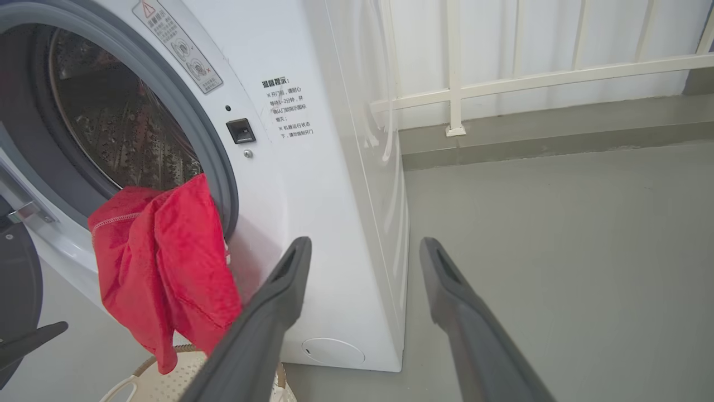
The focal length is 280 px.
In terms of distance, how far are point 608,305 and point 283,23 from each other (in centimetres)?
63.8

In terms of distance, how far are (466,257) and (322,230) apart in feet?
1.511

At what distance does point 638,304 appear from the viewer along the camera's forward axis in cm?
44.3

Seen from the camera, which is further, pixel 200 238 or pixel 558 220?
pixel 558 220

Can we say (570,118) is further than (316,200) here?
Yes

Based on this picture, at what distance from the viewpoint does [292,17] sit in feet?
0.550

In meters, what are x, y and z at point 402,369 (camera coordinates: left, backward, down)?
(-0.081, -0.459, 0.288)

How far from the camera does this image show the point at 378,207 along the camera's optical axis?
332 mm

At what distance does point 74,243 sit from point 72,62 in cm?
27.1

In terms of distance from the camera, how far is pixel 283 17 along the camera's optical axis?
0.168 meters

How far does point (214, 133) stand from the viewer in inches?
9.89

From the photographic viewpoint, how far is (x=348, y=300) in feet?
1.096

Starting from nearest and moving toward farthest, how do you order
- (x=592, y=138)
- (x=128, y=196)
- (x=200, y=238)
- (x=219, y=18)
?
(x=219, y=18)
(x=200, y=238)
(x=128, y=196)
(x=592, y=138)

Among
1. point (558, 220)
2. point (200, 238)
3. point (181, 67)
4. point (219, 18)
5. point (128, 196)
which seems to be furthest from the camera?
point (558, 220)

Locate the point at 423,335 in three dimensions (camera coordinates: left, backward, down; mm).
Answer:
(-127, -497, 248)

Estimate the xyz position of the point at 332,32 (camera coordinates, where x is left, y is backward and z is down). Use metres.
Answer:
(0.017, -0.200, -0.124)

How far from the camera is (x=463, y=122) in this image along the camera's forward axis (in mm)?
1009

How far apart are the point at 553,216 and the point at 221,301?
2.369 feet

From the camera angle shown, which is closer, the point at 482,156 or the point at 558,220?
the point at 558,220

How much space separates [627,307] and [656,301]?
50 mm

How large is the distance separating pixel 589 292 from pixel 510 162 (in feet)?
1.630

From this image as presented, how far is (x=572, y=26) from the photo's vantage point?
731 mm

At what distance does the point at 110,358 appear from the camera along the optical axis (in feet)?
1.982
